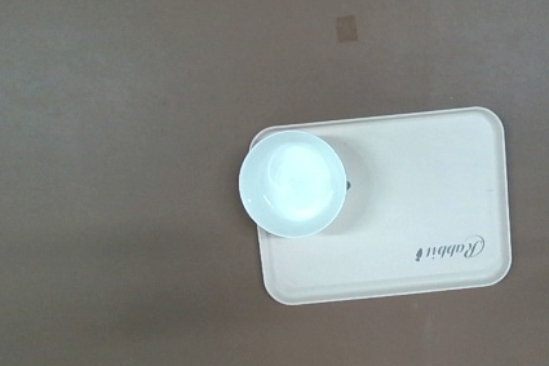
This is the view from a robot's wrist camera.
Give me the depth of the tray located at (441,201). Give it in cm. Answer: about 61.2 centimetres
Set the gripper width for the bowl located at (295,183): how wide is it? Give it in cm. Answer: about 12.2 centimetres
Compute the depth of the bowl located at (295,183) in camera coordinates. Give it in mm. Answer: about 593 millimetres
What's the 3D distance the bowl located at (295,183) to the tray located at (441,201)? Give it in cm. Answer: about 17.9 centimetres
